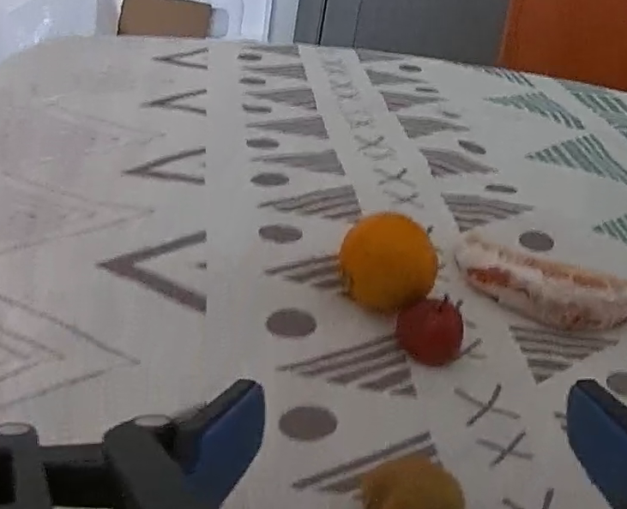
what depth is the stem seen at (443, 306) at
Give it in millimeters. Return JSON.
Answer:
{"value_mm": 222}
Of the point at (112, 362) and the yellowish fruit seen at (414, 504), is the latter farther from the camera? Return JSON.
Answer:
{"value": false}
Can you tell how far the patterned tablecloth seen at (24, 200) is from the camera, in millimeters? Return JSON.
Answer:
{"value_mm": 275}
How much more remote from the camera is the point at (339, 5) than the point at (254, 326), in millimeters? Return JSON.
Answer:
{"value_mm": 1365}
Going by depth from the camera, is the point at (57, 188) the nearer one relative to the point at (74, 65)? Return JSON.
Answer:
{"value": true}
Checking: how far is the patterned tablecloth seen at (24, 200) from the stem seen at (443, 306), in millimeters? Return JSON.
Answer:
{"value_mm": 193}
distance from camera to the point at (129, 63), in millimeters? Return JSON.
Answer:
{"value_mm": 430}
